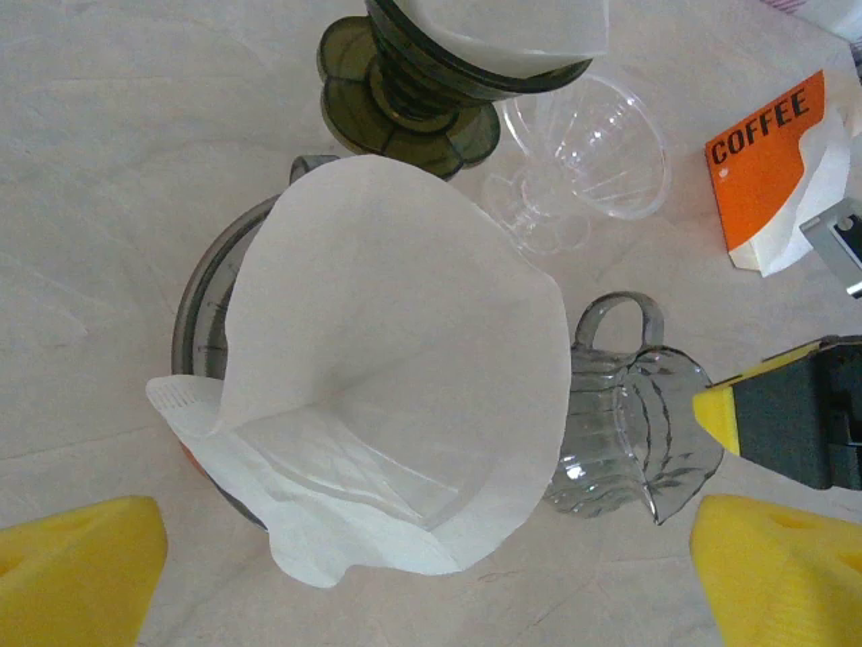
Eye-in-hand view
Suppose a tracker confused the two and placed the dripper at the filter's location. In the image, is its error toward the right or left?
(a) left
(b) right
b
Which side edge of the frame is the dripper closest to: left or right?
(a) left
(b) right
a
